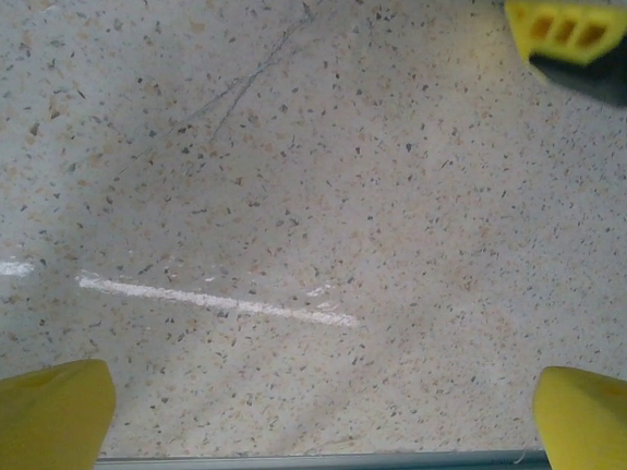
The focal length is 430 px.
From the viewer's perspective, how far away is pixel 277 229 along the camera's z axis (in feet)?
0.66

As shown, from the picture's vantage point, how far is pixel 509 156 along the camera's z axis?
234 mm

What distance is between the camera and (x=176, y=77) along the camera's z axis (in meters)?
0.16

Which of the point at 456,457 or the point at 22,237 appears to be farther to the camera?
the point at 456,457

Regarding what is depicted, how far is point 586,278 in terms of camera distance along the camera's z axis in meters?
0.30

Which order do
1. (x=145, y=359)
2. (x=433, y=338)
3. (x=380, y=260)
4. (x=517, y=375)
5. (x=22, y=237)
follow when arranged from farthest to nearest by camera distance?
(x=517, y=375) > (x=433, y=338) > (x=380, y=260) > (x=145, y=359) > (x=22, y=237)

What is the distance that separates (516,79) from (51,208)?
8.89 inches

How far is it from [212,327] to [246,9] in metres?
0.14

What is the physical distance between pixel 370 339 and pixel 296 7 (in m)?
0.17

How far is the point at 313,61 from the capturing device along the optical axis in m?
0.18

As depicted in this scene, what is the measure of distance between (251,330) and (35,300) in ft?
0.31

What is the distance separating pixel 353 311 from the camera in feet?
0.77

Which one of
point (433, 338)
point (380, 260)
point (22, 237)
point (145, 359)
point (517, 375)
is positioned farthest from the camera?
point (517, 375)

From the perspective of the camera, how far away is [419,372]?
0.27m

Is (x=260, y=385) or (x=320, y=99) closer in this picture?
(x=320, y=99)

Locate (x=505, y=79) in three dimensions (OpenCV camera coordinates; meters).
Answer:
(0.099, -0.080, 0.216)

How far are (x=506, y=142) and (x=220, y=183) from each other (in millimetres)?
156

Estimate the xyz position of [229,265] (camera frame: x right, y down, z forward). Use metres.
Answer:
(-0.039, 0.014, 0.199)

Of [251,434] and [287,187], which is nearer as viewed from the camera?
[287,187]

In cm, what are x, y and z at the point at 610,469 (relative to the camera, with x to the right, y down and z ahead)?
(4.9, 3.9, 7.0)

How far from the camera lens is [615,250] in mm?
298

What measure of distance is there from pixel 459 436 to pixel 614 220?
0.19 m

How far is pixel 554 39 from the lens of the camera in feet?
0.55
